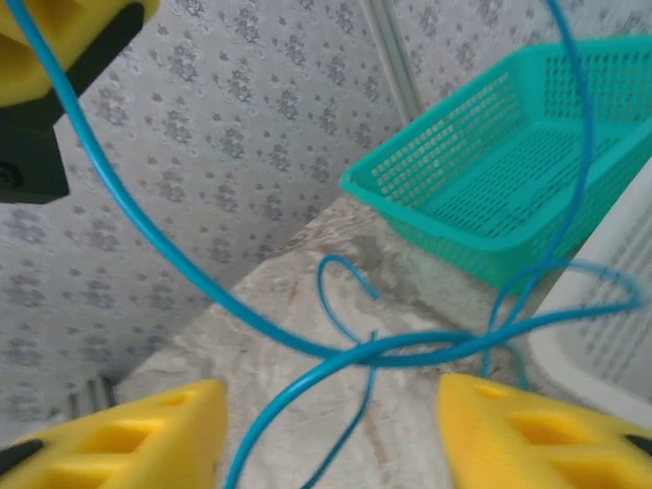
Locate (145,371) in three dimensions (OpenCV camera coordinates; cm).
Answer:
(-25.2, 17.5, 54.7)

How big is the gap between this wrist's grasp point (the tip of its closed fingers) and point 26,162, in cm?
9.1

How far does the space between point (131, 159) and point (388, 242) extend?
37.0 centimetres

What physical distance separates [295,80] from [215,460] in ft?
2.140

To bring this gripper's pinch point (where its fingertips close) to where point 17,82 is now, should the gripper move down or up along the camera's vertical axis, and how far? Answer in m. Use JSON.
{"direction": "up", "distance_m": 0.063}

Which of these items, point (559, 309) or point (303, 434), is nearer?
point (559, 309)

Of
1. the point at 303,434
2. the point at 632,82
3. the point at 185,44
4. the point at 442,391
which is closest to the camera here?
the point at 442,391

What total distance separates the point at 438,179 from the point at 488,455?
19.97 inches

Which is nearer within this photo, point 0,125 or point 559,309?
point 0,125

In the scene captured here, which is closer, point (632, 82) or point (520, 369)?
point (520, 369)

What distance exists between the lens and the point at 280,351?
1.518 feet

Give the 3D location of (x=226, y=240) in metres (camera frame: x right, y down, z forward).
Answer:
(-0.167, -0.007, 0.659)

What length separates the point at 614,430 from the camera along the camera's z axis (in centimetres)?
6.4

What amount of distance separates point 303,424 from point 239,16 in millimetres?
554

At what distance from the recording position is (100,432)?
0.070m

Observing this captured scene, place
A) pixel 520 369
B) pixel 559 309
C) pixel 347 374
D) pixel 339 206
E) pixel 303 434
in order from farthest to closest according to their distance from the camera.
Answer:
pixel 339 206
pixel 347 374
pixel 303 434
pixel 520 369
pixel 559 309

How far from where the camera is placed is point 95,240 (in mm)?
545

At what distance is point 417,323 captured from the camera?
0.408m

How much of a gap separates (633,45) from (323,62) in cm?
42.9

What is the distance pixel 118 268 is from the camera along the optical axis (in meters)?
0.572

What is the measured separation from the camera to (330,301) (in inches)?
19.37

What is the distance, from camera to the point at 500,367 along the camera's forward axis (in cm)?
33.5

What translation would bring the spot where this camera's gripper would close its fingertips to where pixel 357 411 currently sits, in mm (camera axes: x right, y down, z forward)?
(26, 116, 269)

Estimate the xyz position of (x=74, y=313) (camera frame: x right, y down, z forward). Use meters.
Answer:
(-0.355, 0.096, 0.554)

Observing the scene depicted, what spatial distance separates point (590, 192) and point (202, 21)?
52.7cm

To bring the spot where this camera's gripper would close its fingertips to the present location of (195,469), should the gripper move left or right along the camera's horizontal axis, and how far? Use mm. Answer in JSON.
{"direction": "left", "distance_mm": 26}

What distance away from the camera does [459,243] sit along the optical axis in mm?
319
